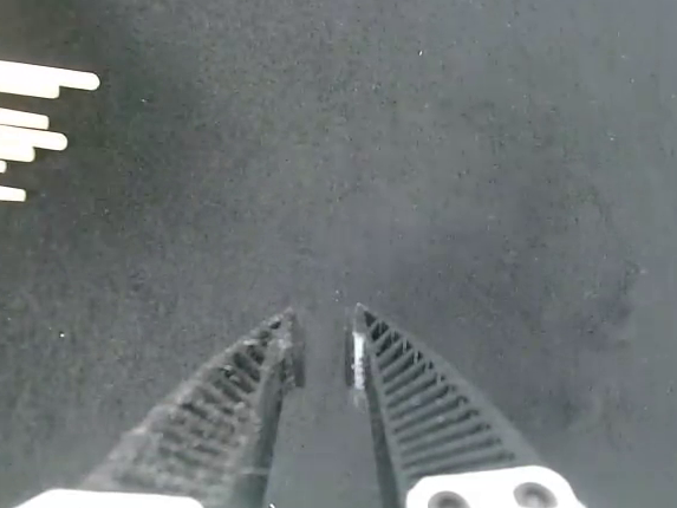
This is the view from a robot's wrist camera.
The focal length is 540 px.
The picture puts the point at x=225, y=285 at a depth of 197 mm.
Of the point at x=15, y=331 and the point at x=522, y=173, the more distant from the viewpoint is the point at x=522, y=173.
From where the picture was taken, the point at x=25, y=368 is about 178 mm away.
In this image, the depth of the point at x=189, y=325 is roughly 192 mm.
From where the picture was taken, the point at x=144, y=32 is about 201 mm away.
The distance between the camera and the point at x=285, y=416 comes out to 196 mm.
